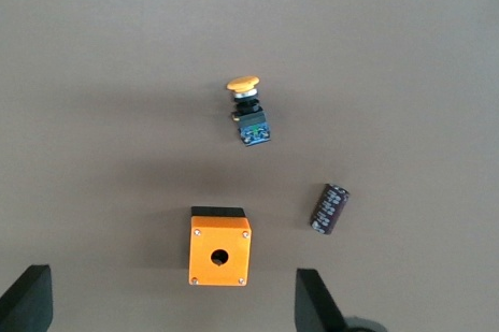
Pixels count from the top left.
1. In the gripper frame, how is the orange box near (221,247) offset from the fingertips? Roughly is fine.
Right 3 cm, down 12 cm, forward 32 cm.
